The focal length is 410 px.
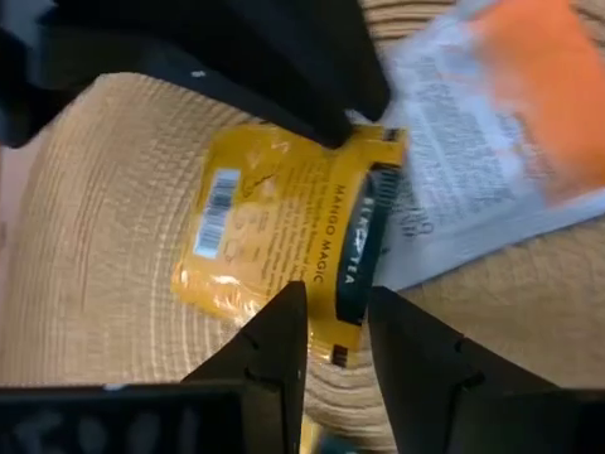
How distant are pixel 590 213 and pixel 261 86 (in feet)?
0.28

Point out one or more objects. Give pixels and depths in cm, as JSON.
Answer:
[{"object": "white-and-orange sachet", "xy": [528, 140], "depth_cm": 10.2}, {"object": "yellow tea sachet", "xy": [265, 227], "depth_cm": 12.8}]

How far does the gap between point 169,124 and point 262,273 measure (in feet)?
0.27

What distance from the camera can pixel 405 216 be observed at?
0.11 metres

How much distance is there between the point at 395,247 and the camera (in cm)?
11.4

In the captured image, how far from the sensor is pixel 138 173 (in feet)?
0.56

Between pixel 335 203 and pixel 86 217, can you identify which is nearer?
pixel 335 203

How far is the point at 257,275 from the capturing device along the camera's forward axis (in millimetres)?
126

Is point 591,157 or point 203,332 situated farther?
point 203,332

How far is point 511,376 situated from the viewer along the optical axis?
61 millimetres

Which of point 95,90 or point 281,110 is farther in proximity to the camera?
point 95,90

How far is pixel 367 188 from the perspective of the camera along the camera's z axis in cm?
11.4

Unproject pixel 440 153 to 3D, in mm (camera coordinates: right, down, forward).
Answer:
(38, -20, 111)

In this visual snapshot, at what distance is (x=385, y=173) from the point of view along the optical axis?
0.11 meters

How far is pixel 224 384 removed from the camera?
3.9cm

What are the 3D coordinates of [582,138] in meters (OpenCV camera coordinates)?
(0.067, -0.021, 0.096)

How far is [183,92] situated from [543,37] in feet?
0.41

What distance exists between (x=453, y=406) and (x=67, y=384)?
0.17 m
